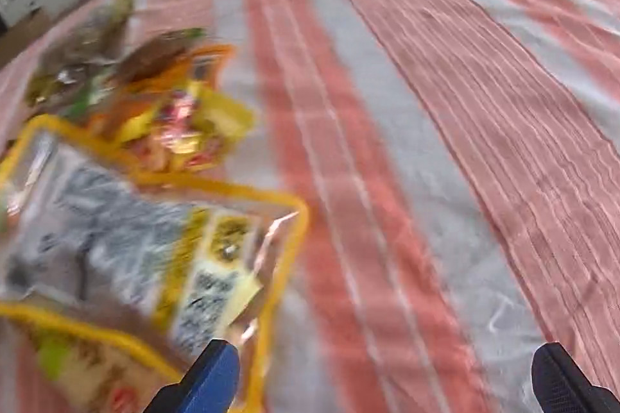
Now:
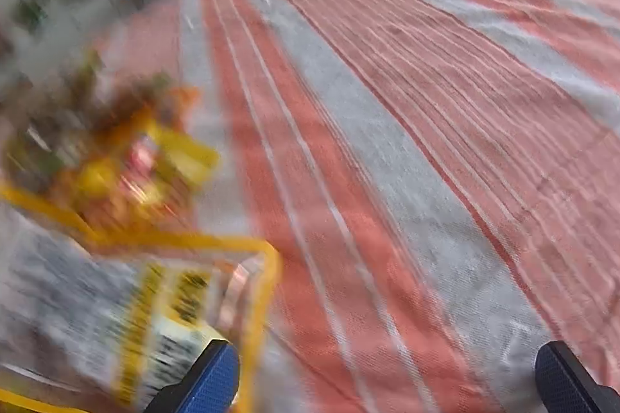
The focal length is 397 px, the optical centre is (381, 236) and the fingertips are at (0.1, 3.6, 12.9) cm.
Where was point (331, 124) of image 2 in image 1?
[359, 98]
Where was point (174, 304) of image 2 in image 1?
[215, 245]
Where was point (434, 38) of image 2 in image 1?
[462, 27]
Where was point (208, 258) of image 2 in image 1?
[245, 207]
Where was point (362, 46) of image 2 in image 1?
[394, 26]
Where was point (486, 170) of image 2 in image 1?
[495, 161]
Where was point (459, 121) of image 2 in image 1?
[476, 112]
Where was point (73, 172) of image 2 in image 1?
[107, 114]
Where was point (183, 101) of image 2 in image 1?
[217, 57]
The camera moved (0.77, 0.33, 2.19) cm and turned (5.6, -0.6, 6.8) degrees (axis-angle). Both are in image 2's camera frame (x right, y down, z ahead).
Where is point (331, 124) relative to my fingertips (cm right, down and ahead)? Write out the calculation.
Same point in image 1: (359, 98)
Lens distortion: small
Without the rotation = (359, 98) rotated by (-5.6, 0.6, -6.8) degrees = (350, 143)
Parallax in x = 350 - 331 = 19 px
Pixels from centre = 350 - 381 = -31 px
Depth = (focal length * move right - pixels from centre * move ahead) / parallax = (397 * 0.77 - (-31) * 2.19) / 19 = (305.69 - (-67.89)) / 19 = 373.58 / 19 = 19.7 cm
Right of the camera ~ -2.6 cm
Down from the camera ~ -5.8 cm
From the fingertips = (right, down, depth) - fingertips = (-2.6, -5.8, 19.7) - (0.1, 3.6, 12.9) = (-2.7, -9.4, 6.8) cm
Would closing now pinch that exact spot? no
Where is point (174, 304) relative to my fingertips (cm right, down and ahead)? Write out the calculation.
Same point in image 1: (215, 245)
Lens distortion: too large to triangulate
Estimated depth ~ 13.0 cm
Right of the camera ~ -7.6 cm
Down from the camera ~ 2.5 cm
From the fingertips = (right, down, depth) - fingertips = (-7.6, 2.5, 13.0) - (0.1, 3.6, 12.9) = (-7.7, -1.1, 0.1) cm
Would closing now pinch that exact spot? no
